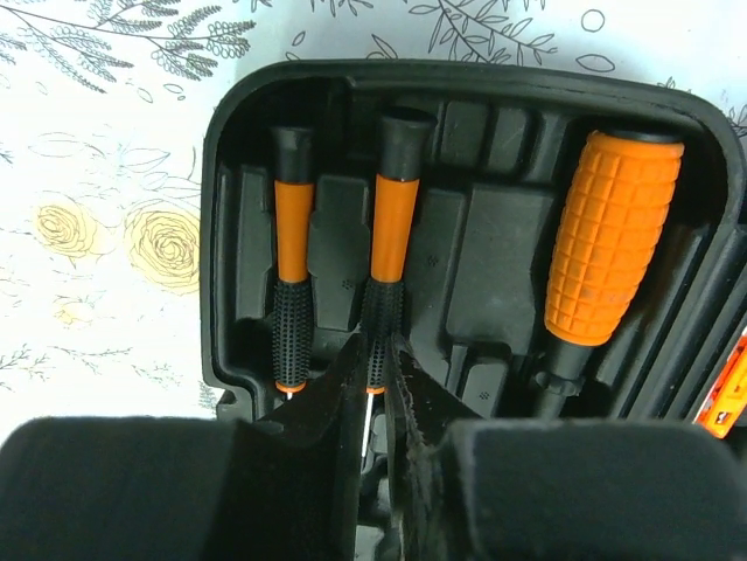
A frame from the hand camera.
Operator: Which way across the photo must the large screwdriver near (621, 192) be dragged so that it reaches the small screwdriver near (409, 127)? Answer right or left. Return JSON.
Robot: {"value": "left"}
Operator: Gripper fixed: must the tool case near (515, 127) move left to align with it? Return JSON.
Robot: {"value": true}
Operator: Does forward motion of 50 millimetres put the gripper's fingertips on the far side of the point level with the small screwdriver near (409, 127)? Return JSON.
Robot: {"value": true}
